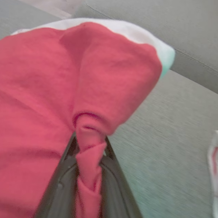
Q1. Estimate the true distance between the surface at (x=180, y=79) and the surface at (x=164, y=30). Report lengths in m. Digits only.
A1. 0.227

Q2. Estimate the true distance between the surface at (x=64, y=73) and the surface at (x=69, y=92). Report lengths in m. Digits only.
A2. 0.015

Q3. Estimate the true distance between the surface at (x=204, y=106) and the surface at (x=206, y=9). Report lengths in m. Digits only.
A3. 0.533

